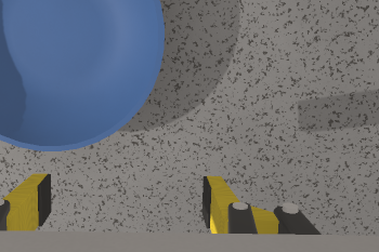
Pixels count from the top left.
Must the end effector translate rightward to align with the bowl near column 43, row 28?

No.

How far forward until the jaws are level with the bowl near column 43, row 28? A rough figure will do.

I'd say 0.07m.

